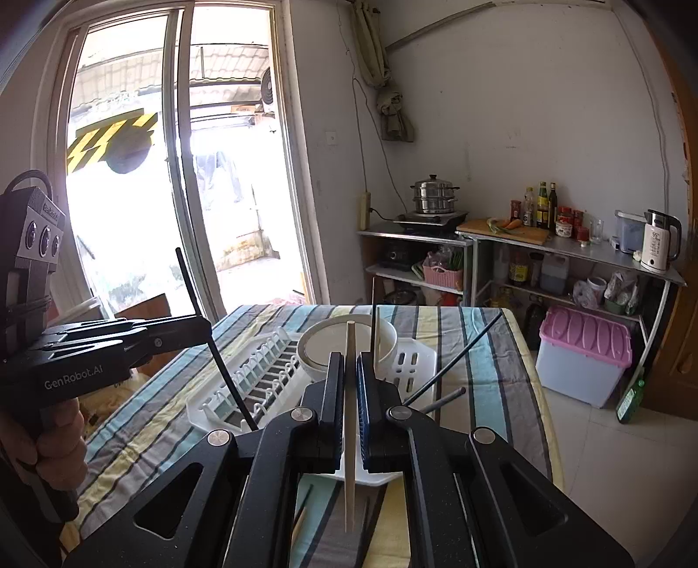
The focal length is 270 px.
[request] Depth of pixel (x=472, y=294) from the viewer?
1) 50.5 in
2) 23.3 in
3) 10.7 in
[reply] 1)
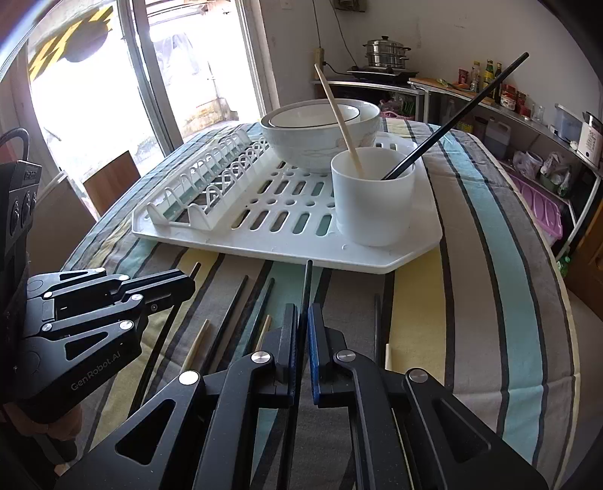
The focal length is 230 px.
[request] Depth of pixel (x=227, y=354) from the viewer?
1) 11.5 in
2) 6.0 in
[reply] 2)
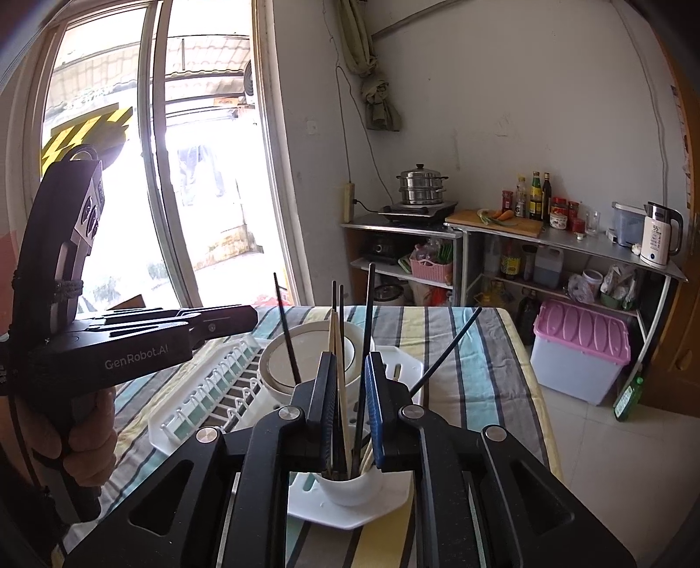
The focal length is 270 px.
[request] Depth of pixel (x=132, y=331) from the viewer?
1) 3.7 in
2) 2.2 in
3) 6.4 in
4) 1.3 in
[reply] 1)
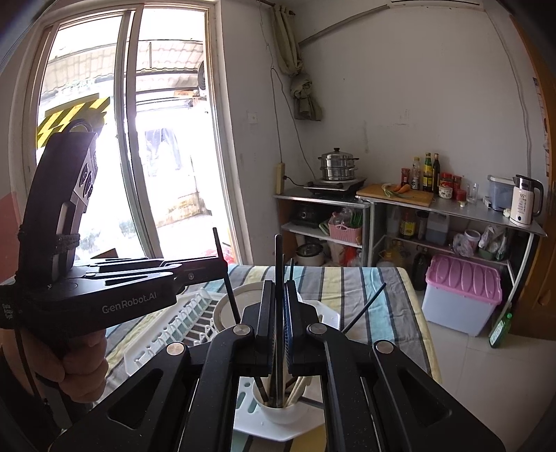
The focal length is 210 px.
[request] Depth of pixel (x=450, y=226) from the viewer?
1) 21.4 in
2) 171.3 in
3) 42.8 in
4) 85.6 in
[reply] 3)
